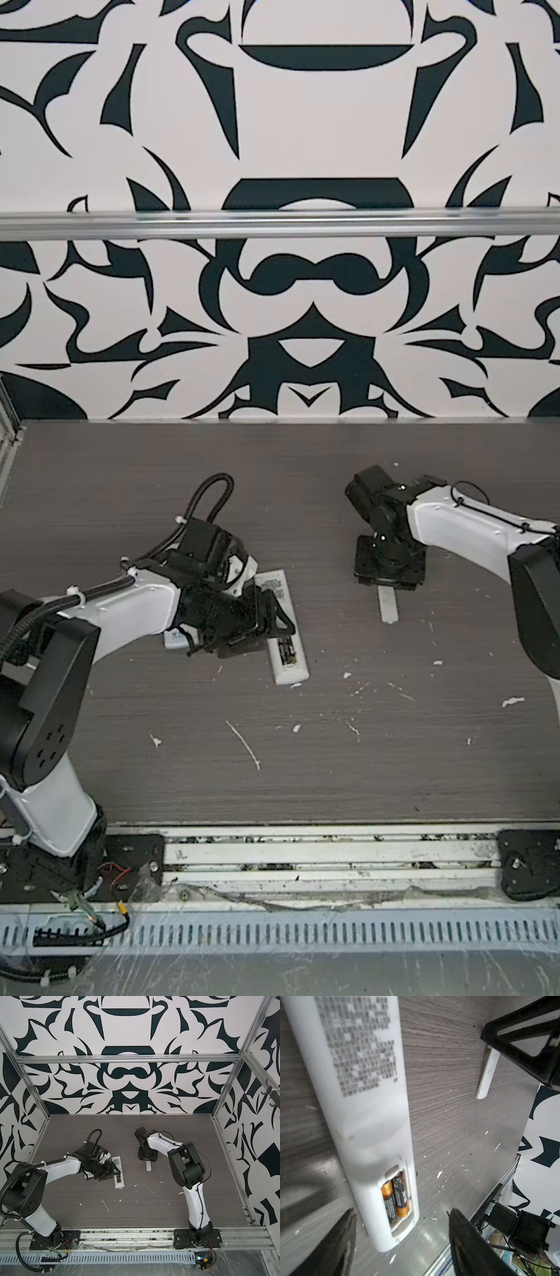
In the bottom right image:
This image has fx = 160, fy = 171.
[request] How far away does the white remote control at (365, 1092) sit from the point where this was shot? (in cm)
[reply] 7.3 centimetres
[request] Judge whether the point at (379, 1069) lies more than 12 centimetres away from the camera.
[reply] No
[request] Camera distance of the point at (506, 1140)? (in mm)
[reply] 433 millimetres
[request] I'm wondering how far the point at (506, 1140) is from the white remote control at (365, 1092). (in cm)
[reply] 43.5 centimetres
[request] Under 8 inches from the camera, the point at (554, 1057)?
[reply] Yes
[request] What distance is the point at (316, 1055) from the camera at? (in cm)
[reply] 5.5 centimetres
